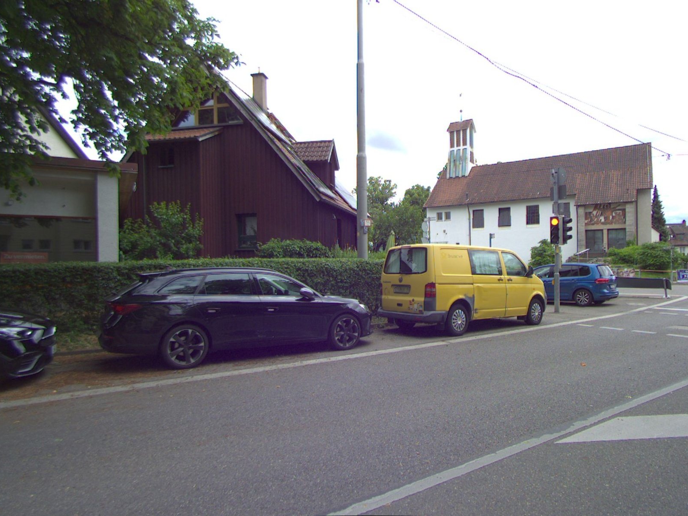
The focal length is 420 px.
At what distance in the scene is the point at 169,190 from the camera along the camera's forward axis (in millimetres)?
16049

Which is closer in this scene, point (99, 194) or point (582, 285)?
point (99, 194)

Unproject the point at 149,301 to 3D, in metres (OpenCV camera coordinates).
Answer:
(-2.72, 0.59, 6.14)

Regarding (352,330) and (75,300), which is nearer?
(352,330)

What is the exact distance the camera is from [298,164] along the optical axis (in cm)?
1606

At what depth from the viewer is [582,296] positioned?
15290 mm

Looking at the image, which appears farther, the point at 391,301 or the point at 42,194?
the point at 42,194

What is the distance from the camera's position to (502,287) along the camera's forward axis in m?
9.91

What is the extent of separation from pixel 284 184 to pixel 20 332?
38.0ft

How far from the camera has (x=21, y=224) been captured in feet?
52.4

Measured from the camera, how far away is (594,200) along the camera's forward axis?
42887mm

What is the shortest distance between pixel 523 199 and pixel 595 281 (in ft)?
120

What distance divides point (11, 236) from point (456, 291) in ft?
51.9

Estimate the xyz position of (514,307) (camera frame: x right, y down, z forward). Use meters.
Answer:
(4.26, 1.19, 10.29)

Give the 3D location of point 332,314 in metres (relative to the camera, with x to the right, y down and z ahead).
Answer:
(-0.19, 0.96, 7.58)

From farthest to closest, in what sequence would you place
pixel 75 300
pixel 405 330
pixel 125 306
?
pixel 405 330 > pixel 75 300 > pixel 125 306

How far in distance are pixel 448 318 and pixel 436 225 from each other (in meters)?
47.7

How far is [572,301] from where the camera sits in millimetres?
15673

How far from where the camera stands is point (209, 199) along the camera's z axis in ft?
53.8

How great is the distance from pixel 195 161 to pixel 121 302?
10793 mm

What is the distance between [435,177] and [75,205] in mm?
51839

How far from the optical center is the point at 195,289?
6.47 m

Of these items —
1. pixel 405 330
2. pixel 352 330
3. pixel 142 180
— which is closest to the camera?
pixel 352 330
